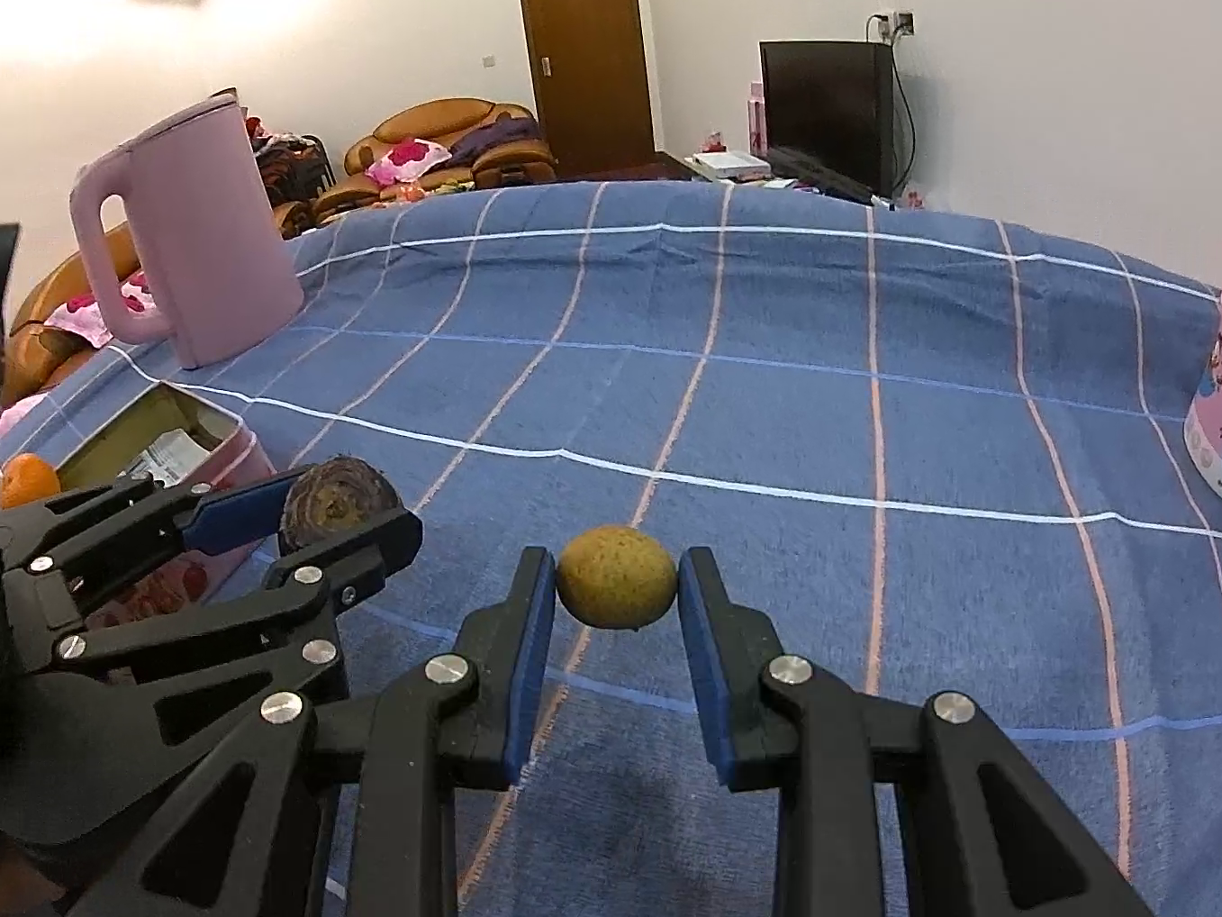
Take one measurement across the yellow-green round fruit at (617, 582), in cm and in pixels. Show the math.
True span ≈ 2.3 cm
Opposite edges: (617, 526), (617, 629)
Apparent span = 629 − 526 = 103 px
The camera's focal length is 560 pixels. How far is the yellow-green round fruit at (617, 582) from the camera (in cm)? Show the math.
Distance = focal length × true span ÷ apparent span = 560 × 2.3 ÷ 103 = 12.5 cm
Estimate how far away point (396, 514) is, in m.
0.151
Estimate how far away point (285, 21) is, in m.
2.810
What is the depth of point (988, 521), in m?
0.172
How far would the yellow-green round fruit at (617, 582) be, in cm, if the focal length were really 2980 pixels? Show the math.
Distance = focal length × true span ÷ apparent span = 2980 × 2.3 ÷ 103 = 66.5 cm
